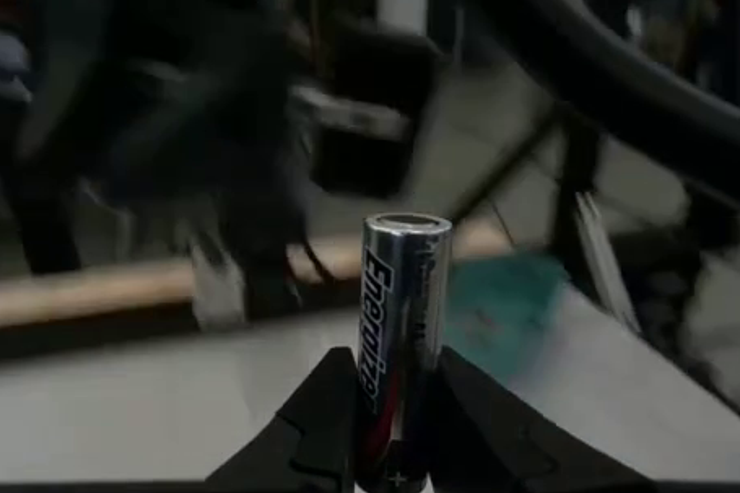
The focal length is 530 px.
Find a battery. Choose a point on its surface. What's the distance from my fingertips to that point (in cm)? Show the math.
Where the fingertips would meet: pixel (387, 374), depth ≈ 11.0 cm
Battery: pixel (405, 262), depth ≈ 7.7 cm
Ahead = object depth - fingertip depth = 7.7 - 11.0 = -3.3 cm
Right of the fingertips ≈ 0.0 cm
Down from the fingertips ≈ -2.2 cm
Straight-line distance = √(ahead² + right² + down²) = √((-3.3)² + 0.0² + (-2.2)²) = 4.0 cm
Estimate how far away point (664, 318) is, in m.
0.640
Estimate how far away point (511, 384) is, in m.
0.490
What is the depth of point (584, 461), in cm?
6.1
